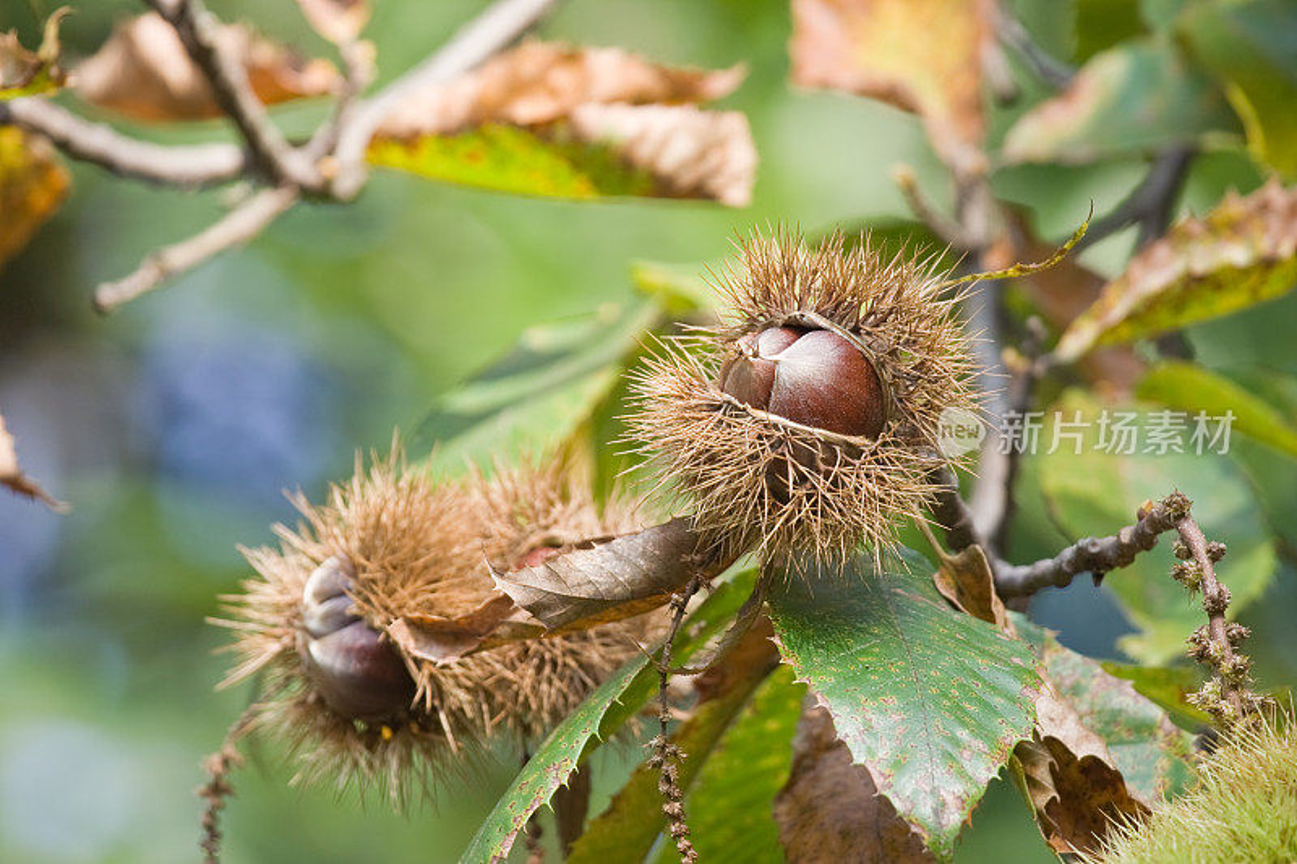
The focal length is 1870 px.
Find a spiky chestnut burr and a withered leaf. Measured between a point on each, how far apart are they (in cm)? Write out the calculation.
Spiky chestnut burr: pixel (415, 576), depth ≈ 40.4 cm
Withered leaf: pixel (577, 127), depth ≈ 50.3 cm
Offset in the image plane ≈ 11.8 cm
Depth offset = 50.3 − 40.4 = 9.9 cm
Straight-line distance = √(offset in the image plane² + depth offset²) = √(11.8² + 9.9²) = 15.4 cm
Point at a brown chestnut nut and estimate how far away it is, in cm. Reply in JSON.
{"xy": [808, 380], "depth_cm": 35.3}
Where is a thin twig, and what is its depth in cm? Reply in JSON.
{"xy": [1018, 409], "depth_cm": 49.1}
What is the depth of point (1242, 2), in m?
0.574
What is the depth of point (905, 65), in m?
0.580
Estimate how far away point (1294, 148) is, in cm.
55.6
